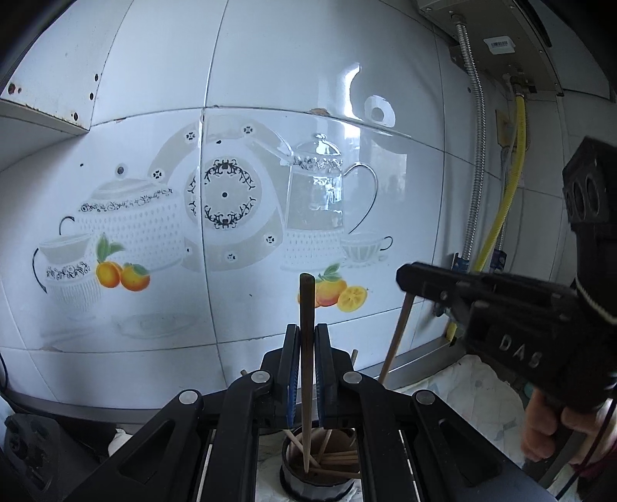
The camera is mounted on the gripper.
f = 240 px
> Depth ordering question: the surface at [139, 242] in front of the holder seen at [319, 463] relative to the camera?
Yes.
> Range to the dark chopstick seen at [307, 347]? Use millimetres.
~119 millimetres.
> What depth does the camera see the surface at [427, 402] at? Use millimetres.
~64 millimetres.
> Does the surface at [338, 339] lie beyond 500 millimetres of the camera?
No.
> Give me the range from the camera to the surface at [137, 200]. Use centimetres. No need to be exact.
~17 centimetres.
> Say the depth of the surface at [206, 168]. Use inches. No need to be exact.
~7 inches.
